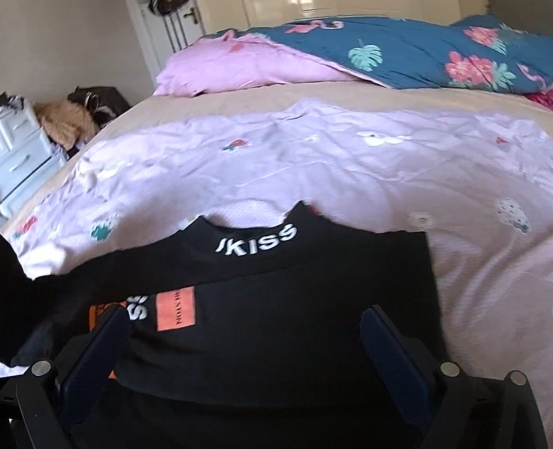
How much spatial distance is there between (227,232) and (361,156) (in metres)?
0.26

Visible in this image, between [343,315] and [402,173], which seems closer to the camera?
[343,315]

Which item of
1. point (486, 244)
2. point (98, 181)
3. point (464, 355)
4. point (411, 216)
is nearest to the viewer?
point (464, 355)

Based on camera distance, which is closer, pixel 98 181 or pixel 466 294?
pixel 466 294

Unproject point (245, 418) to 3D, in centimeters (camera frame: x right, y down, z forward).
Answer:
(-1.9, 14.2, 17.3)

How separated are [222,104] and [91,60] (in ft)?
7.01

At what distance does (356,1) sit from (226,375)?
2.73 m

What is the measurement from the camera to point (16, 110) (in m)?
0.97

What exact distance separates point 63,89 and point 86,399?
2.54 m

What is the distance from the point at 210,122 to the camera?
0.62 metres

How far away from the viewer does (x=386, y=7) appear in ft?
6.00

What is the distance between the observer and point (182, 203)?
1.382ft

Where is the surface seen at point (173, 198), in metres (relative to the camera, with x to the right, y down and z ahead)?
(-0.163, -0.043, 0.434)

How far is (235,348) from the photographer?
22.2 cm

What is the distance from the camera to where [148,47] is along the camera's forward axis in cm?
264.3

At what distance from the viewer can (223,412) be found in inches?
7.02

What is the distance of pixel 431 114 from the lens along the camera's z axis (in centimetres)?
53.7

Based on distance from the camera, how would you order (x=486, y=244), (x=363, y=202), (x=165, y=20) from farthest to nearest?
(x=165, y=20)
(x=363, y=202)
(x=486, y=244)

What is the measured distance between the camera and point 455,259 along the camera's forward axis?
26.3cm

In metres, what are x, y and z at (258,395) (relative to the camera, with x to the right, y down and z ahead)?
(-0.011, 0.128, 0.185)

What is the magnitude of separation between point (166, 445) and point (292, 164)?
416 mm

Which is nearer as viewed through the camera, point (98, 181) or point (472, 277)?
point (472, 277)

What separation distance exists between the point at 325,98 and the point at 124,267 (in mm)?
699
